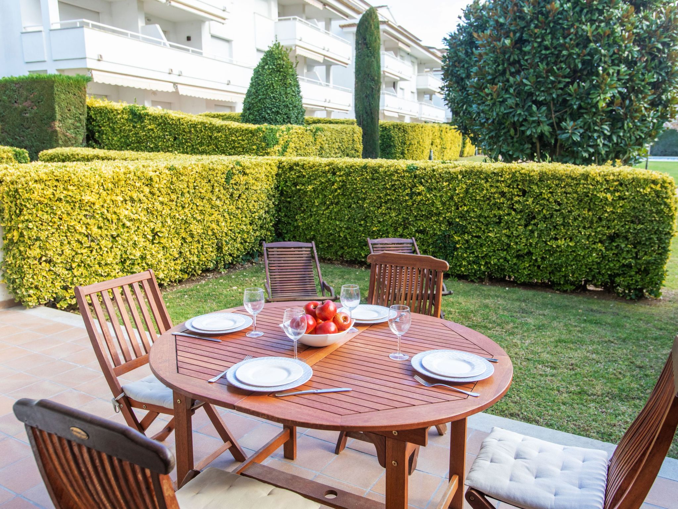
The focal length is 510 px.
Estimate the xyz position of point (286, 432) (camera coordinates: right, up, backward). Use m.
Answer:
(-0.32, -1.07, -3.04)

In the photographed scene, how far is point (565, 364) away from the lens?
4.72m

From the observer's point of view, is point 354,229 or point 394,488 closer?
point 394,488

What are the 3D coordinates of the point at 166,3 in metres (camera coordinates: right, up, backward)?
(-6.00, 8.72, -17.59)

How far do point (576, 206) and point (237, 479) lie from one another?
6.20 metres

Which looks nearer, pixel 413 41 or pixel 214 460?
pixel 214 460

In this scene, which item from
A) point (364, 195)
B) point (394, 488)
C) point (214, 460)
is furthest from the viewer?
point (364, 195)

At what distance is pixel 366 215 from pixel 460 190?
5.32 feet

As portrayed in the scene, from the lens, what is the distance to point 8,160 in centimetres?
1137

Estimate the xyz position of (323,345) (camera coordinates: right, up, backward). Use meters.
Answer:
(-0.08, -0.48, -2.66)

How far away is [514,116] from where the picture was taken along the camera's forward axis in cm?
895

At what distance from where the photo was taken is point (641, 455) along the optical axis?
6.05 feet

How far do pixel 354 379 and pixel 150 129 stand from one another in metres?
12.7

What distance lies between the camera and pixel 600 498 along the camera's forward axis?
6.58 ft

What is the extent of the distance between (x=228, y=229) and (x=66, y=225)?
269 centimetres

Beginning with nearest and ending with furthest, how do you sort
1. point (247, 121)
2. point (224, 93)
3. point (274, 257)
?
point (274, 257), point (247, 121), point (224, 93)

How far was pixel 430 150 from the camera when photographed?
88.1ft

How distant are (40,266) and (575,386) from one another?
5.57 m

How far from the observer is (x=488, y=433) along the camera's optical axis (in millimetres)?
3402

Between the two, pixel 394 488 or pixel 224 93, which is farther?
pixel 224 93

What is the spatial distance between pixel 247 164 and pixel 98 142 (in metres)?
8.19

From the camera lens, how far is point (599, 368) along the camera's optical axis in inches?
182

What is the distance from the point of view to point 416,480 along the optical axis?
292 centimetres
